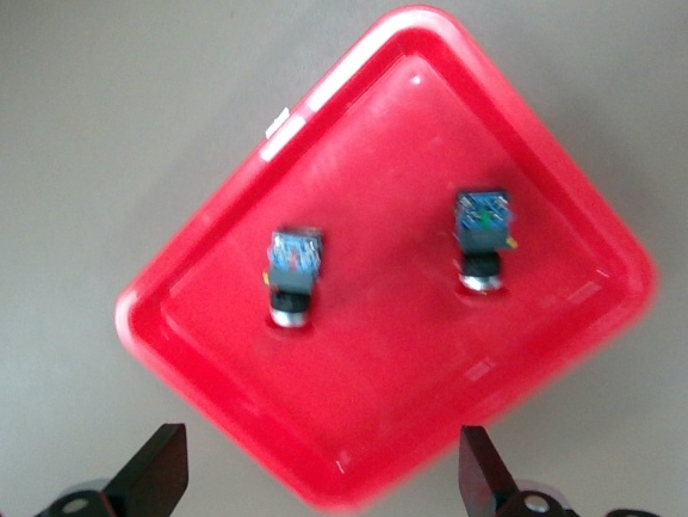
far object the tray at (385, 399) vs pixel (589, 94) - the tray at (385, 399)
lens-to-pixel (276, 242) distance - 0.32 m
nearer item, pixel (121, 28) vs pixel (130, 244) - pixel (121, 28)
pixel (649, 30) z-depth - 0.29 m
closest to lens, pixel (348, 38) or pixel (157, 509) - pixel (157, 509)
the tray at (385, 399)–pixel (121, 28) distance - 0.34 m
